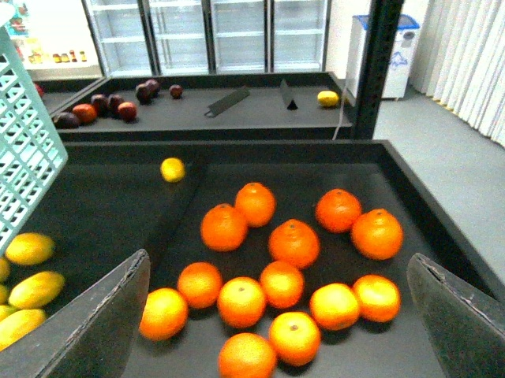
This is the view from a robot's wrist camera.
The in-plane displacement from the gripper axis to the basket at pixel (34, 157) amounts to 288 millimetres left and 90 millimetres down.
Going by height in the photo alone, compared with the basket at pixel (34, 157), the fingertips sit lower.
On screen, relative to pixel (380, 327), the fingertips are higher.
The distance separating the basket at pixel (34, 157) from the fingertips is 418 millimetres.
